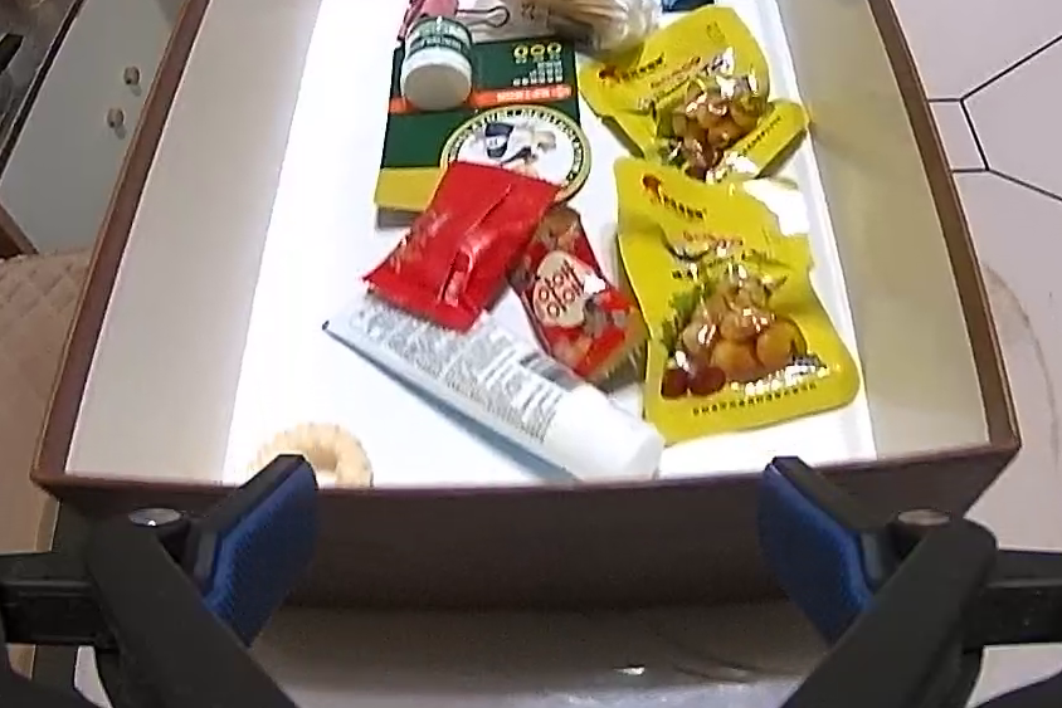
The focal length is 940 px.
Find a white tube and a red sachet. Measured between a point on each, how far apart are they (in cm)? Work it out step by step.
White tube: pixel (507, 389), depth: about 31.6 cm
Red sachet: pixel (463, 238), depth: about 35.4 cm
Difference in the image plane: about 5.5 cm
Depth difference = 35.4 - 31.6 = 3.8 cm
Straight-line distance = sqrt(difference in the image plane^2 + depth difference^2) = sqrt(5.5^2 + 3.8^2) = 6.7 cm
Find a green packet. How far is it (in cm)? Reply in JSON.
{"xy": [488, 137], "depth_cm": 41.2}
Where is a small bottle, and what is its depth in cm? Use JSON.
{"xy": [434, 71], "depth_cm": 40.7}
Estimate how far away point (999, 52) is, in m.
0.433
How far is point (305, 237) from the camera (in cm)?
39.1
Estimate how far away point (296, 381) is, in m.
0.350
